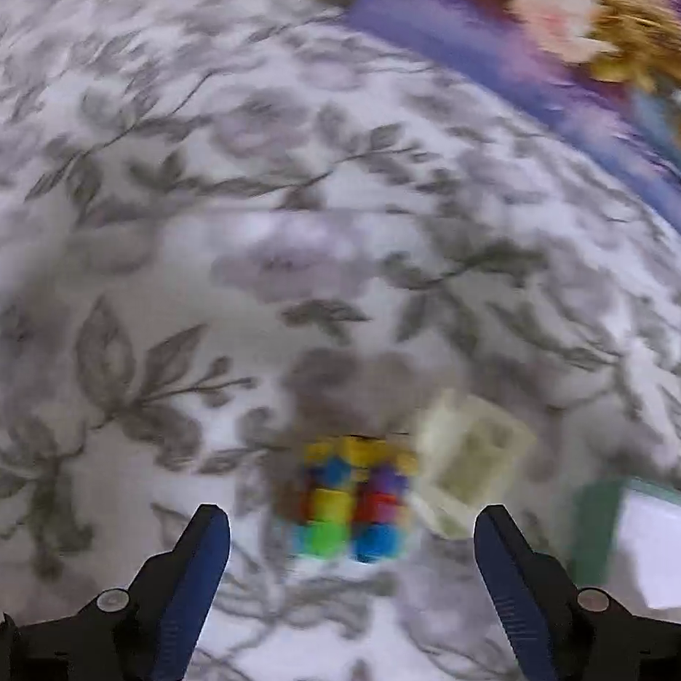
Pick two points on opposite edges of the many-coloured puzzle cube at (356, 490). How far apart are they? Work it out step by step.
Actual size ~ 3.7 cm
Opposite edges: (351, 548), (362, 437)
Size in pixels = sqrt((362 - 351)**2 + (548 - 437)**2) = 112 px
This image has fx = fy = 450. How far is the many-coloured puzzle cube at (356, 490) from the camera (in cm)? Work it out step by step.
Depth = focal length * actual size / size in pixels = 450 * 3.7 / 112 = 14.9 cm
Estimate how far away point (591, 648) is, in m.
0.06
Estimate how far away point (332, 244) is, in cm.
20.0
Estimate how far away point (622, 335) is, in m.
0.24
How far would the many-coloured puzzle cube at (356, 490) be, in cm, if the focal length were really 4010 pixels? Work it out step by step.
Depth = focal length * actual size / size in pixels = 4010 * 3.7 / 112 = 132.5 cm
